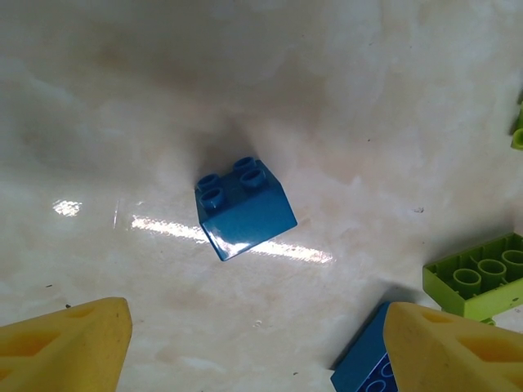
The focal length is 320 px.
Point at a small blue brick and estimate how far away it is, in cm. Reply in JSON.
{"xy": [243, 206], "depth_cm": 11.1}
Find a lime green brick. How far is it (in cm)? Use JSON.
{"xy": [482, 273], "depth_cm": 17.7}
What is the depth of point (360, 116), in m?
0.142
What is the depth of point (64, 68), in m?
0.110
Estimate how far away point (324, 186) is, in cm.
15.2
